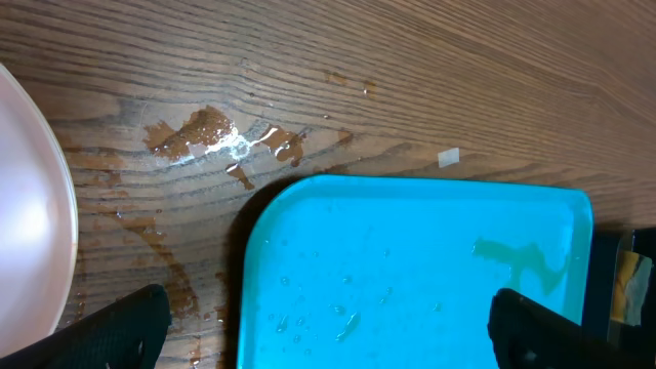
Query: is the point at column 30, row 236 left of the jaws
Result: Yes.
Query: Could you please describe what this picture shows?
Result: The picture shows a wooden surface with wet patches, a blue tray with liquid on it, part of a pale rounded object at the left, and dark gripper fingers at the lower edge.
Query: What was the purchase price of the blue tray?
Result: The photo cannot show that.
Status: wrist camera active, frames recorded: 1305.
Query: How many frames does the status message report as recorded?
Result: The status message reports 1305 frames recorded.
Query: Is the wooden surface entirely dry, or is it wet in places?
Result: The wooden surface is wet in places.
